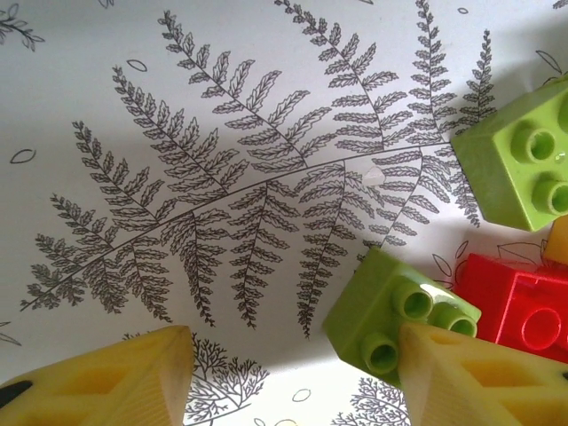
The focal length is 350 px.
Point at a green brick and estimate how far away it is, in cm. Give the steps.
Pixel: (382, 306)
Edge pixels: (371, 373), (430, 278)
Size in the image = sqrt((430 - 371)^2 + (373 - 278)^2) = 112 px
True size: about 3.0 cm
Distance = focal length * true size / size in the image = 350 * 3.0 / 112 = 9.4 cm
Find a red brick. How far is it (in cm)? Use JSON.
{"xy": [510, 311], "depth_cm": 9.8}
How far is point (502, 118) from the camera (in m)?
0.10
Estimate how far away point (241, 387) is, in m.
0.11
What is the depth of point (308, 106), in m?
0.10
